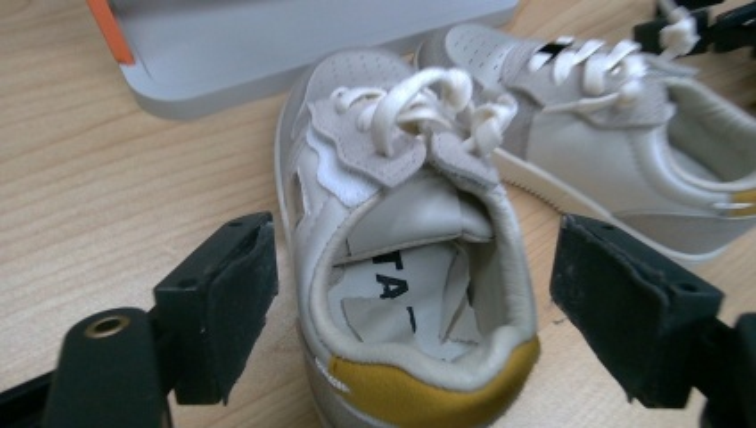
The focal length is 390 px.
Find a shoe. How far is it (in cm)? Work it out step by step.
Pixel: (628, 147)
Edges: (555, 206), (627, 41)
Apparent span = √((627 − 555)² + (206 − 41)²) = 180 px
Physical span ≈ 7.1 cm
Distance from the camera = focal length × physical span ÷ apparent span = 390 × 7.1 ÷ 180 = 15.4 cm
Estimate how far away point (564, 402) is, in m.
0.141
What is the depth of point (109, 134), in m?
0.167
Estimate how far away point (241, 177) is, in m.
0.167
